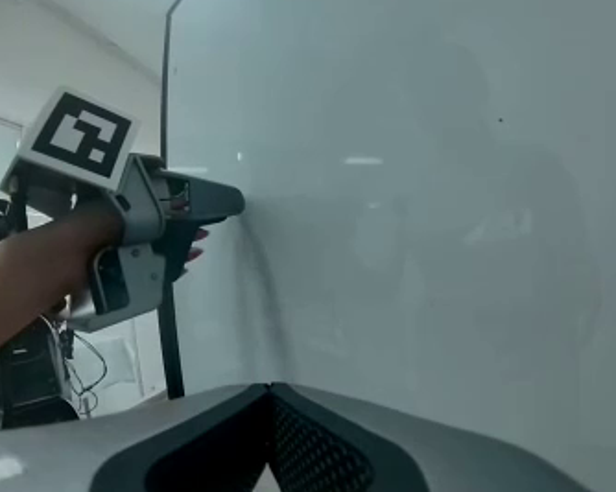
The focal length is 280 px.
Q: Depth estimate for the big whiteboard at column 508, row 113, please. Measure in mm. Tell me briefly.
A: 143 millimetres or so.
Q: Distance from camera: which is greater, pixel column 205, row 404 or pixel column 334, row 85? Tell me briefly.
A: Pixel column 334, row 85 is the farther one.
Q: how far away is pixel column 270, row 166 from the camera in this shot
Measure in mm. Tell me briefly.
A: The camera is 262 millimetres from pixel column 270, row 166.
